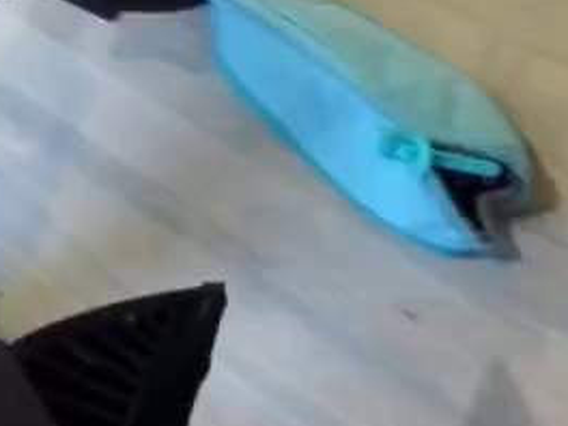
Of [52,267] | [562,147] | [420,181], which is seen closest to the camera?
[420,181]

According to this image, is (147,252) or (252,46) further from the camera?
(147,252)

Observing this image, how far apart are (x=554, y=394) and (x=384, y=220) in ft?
0.438

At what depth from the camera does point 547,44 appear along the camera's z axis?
1.447 feet

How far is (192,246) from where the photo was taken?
1.689 ft

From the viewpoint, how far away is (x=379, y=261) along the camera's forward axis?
1.505ft

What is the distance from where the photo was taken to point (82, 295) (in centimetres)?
54.2

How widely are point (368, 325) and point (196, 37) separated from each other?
0.768ft

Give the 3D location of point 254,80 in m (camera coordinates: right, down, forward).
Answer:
(-0.016, -0.078, 0.471)

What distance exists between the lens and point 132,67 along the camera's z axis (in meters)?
0.568

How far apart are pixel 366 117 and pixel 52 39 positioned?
0.315 metres

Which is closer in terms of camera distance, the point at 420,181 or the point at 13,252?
the point at 420,181

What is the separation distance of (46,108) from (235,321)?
0.222 m

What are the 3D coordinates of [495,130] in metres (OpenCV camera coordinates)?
(0.104, -0.041, 0.377)

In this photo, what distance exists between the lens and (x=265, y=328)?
1.579 feet

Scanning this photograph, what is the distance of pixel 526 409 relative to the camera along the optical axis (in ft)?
1.332

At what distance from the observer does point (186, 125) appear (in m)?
0.537

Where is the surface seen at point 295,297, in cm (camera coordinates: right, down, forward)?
(0.8, 5.1, 47.7)

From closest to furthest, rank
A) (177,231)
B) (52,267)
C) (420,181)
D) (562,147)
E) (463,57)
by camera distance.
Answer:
(420,181)
(562,147)
(463,57)
(177,231)
(52,267)

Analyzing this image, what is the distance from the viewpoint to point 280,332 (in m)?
0.476

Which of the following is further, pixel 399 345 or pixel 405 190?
pixel 399 345

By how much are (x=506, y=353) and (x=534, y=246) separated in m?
0.061

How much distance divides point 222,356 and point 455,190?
0.194m
